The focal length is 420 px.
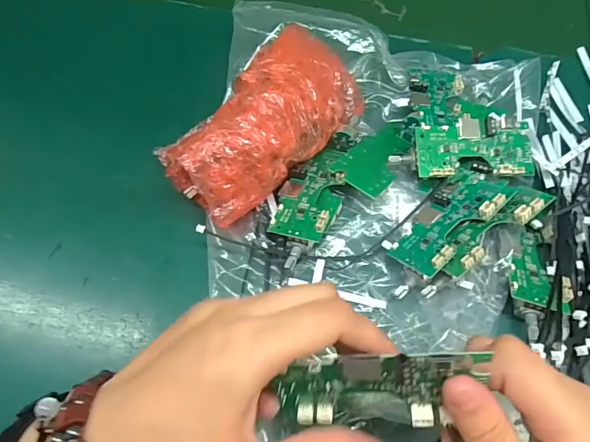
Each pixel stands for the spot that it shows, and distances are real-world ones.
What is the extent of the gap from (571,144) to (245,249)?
259 millimetres

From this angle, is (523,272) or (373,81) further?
(373,81)

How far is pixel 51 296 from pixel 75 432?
15.6 centimetres

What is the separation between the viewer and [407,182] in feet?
1.01

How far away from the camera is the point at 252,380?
0.15m

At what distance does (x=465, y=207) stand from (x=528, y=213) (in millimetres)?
37

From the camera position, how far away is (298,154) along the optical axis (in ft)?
0.97

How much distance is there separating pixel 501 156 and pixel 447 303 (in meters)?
0.11

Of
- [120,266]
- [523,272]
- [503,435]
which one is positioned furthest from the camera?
[120,266]

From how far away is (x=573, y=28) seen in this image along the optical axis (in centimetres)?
40.8

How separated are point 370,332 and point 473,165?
0.18m

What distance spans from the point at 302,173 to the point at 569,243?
0.18 meters

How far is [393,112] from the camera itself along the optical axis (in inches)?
13.45

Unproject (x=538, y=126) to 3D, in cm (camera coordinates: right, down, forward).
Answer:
(19.3, -7.5, 33.3)

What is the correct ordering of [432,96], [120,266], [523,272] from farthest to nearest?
[432,96]
[120,266]
[523,272]

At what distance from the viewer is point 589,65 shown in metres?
0.36

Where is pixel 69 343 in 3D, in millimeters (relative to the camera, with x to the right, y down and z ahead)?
(-145, 79, 269)

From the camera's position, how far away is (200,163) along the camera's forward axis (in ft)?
0.86

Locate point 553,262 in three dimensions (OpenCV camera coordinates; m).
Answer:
(0.165, 0.026, 0.266)

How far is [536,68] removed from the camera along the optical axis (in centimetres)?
33.0

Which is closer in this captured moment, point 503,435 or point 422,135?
point 503,435

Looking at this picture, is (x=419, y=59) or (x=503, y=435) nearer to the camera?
(x=503, y=435)

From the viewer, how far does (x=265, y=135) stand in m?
0.28
